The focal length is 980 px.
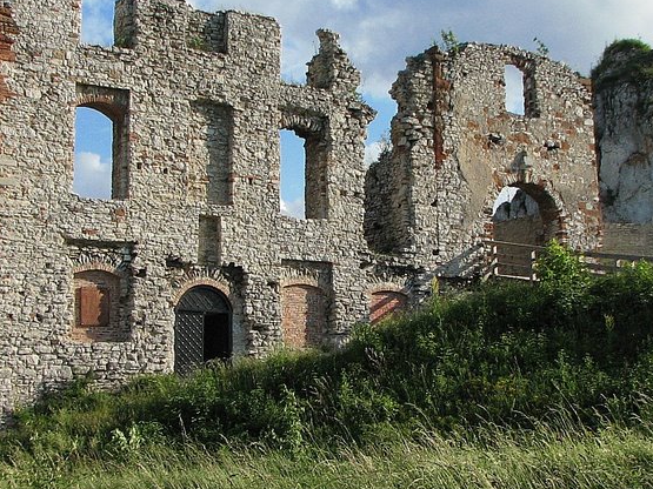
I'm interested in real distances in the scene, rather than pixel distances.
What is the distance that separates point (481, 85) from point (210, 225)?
794cm

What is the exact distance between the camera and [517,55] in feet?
79.0

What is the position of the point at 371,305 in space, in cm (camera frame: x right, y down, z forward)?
(97, 130, 2099)

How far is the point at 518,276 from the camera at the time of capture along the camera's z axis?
70.2ft

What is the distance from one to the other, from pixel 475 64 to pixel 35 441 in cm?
1361

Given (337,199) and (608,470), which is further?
(337,199)

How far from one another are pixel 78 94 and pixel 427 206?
8.01 metres

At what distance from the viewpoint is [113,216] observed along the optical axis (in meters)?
18.2

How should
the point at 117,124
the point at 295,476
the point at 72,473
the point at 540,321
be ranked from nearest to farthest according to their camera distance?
1. the point at 295,476
2. the point at 72,473
3. the point at 540,321
4. the point at 117,124

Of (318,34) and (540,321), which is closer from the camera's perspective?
(540,321)

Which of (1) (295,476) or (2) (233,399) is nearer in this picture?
(1) (295,476)

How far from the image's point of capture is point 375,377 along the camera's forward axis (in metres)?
15.1

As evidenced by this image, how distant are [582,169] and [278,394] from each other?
12374 millimetres

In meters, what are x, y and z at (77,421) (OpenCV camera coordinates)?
(-4.08, 2.90, 16.12)

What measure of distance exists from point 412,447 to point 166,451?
13.5ft

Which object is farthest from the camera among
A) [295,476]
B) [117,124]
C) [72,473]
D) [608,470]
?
[117,124]

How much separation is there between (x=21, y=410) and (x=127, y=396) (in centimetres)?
177

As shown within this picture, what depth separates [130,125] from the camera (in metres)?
18.8

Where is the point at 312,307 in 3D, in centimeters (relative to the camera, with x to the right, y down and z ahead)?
(-29, 131, 2039)

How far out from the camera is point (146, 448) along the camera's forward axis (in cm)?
1427

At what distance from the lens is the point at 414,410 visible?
13.9 meters

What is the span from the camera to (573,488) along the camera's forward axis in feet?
26.7

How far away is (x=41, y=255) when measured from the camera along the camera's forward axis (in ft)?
57.4
